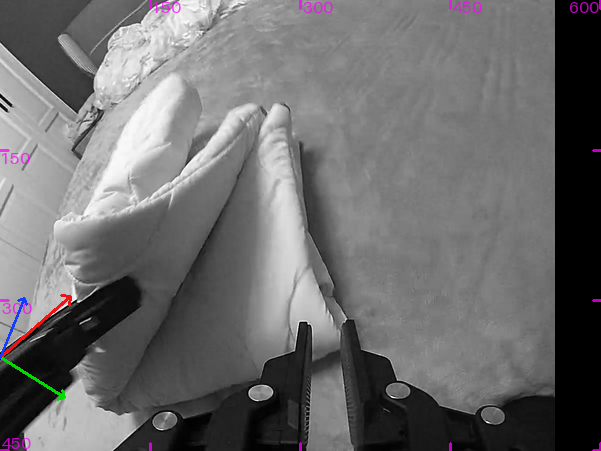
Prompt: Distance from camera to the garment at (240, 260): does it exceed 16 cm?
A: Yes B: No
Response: A: Yes

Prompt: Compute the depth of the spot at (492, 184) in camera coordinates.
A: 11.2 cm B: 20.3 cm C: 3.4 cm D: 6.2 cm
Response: B: 20.3 cm

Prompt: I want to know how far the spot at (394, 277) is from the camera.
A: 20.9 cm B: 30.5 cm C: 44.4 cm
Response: A: 20.9 cm

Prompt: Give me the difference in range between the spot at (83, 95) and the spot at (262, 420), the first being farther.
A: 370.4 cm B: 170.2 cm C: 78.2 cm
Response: B: 170.2 cm

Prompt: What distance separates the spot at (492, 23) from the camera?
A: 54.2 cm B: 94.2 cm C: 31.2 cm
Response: C: 31.2 cm

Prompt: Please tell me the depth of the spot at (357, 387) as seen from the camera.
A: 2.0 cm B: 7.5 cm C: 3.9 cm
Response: B: 7.5 cm

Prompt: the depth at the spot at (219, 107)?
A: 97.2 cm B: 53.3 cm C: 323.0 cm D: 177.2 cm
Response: B: 53.3 cm

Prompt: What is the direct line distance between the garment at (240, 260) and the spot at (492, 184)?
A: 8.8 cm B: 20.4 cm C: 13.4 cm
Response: B: 20.4 cm

